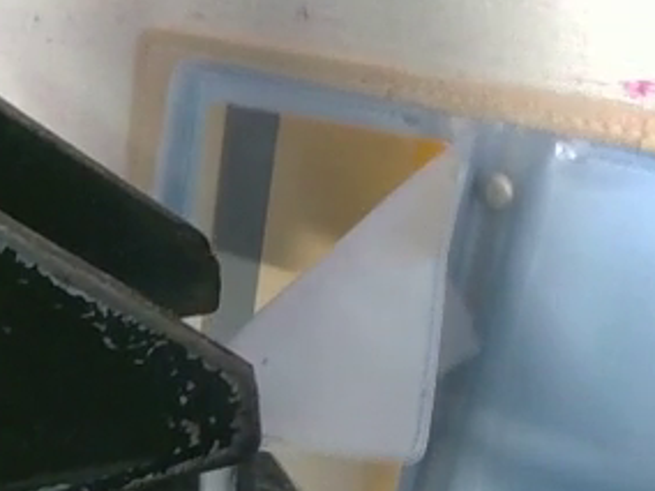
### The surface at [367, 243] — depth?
About 16.3 cm

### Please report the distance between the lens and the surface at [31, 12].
About 22.1 cm

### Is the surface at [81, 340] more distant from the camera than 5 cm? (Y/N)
Y

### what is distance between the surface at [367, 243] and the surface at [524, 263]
About 2.5 cm

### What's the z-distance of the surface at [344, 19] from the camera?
About 17.8 cm

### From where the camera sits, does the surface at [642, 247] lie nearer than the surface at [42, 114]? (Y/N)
Y

